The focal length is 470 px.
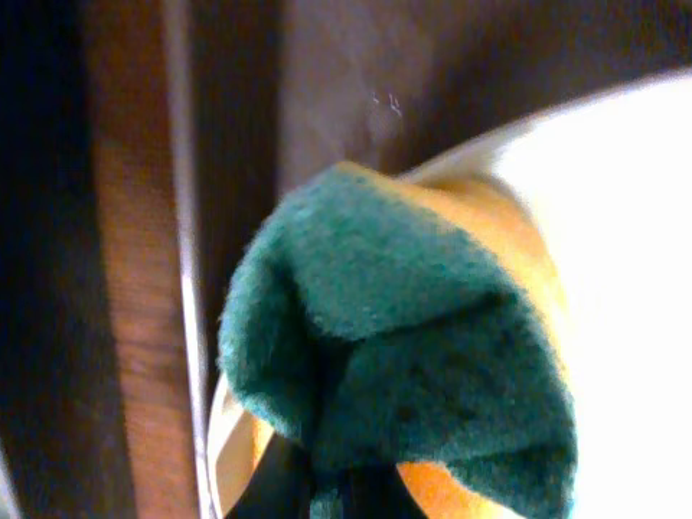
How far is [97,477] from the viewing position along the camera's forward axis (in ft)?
0.47

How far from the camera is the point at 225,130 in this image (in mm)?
92

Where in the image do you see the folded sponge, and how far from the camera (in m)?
(402,346), 0.076 m

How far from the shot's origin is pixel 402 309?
0.244 feet

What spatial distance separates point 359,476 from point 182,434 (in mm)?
91

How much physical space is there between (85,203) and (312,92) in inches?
2.50

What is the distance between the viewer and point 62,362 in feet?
0.42

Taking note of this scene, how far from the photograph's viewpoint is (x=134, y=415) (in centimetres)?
13.8

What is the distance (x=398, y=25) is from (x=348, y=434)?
6.8 centimetres

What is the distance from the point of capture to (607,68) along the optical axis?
74 millimetres

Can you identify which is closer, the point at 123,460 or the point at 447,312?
the point at 447,312

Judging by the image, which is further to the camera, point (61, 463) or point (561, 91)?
point (61, 463)

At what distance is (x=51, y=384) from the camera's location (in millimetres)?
128

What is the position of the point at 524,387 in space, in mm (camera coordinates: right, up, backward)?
(28, -20, -76)

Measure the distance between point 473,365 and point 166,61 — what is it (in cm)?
8.1

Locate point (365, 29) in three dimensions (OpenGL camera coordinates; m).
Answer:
(0.003, 0.039, -0.079)

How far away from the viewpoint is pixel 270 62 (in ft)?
0.28

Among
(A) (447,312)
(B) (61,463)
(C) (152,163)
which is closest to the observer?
(A) (447,312)

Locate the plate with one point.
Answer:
(691, 289)
